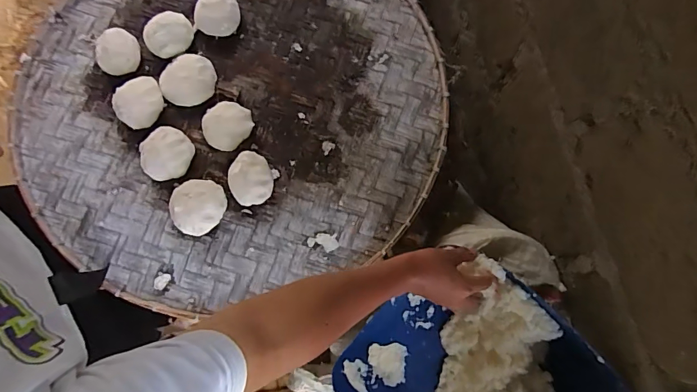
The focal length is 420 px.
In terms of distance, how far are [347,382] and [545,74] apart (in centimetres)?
53.4

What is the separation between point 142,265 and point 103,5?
480 mm

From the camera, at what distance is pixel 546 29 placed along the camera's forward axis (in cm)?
58.0

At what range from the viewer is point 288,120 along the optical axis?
721 mm

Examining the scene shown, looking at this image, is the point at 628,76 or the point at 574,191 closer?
the point at 628,76

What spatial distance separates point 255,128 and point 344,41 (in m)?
0.23

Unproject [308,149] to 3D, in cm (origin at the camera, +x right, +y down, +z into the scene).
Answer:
(-6.8, -8.0, 71.0)

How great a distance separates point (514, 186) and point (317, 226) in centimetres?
39.0

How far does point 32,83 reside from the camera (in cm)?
72.4

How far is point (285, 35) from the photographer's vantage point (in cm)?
75.9

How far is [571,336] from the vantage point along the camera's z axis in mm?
580

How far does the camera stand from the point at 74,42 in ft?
2.43

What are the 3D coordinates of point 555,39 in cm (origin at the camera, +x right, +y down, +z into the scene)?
(27.8, -21.1, 56.2)

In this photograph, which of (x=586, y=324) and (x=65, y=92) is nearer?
(x=586, y=324)

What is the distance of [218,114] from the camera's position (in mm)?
681

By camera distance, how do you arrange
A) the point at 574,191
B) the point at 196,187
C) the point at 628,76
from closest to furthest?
the point at 628,76 < the point at 574,191 < the point at 196,187

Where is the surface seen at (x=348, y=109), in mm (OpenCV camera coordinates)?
(0, -152, 730)

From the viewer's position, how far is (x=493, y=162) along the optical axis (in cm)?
85.3

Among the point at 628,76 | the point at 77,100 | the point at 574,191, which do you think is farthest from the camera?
the point at 77,100

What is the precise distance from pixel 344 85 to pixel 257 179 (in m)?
0.23

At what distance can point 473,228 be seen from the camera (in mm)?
728

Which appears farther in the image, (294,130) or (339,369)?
(294,130)

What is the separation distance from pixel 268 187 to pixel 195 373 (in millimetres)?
402
